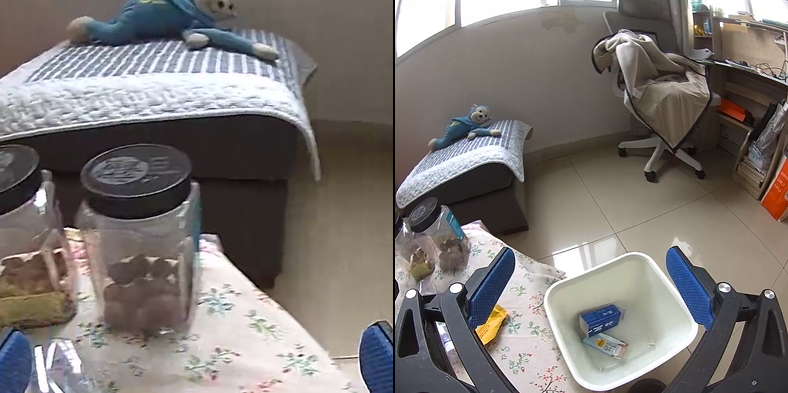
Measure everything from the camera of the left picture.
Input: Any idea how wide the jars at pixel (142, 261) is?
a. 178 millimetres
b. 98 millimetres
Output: b. 98 millimetres
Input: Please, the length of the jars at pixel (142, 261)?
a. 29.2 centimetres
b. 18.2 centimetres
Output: b. 18.2 centimetres
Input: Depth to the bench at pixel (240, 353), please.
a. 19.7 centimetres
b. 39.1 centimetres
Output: b. 39.1 centimetres
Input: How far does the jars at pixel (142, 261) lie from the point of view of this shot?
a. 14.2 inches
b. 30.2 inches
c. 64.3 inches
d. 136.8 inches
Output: a. 14.2 inches
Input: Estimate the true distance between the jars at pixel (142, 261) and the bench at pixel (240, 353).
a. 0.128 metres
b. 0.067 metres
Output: a. 0.128 metres
